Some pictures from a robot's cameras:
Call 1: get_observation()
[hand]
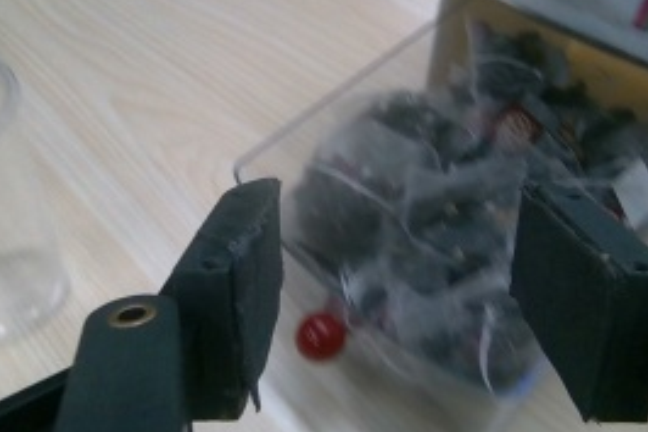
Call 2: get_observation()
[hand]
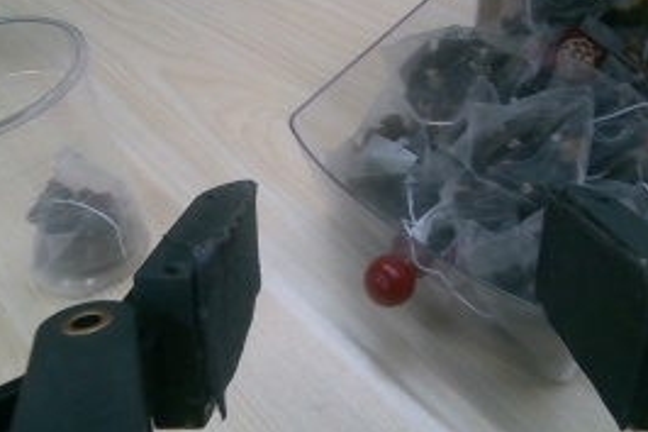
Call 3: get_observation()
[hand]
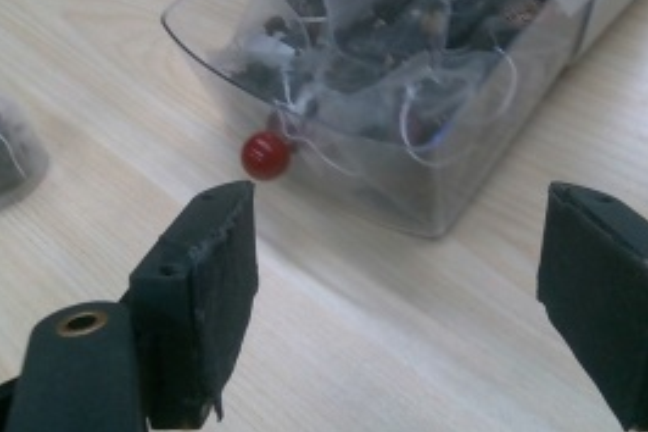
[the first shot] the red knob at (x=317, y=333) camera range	17.5 cm
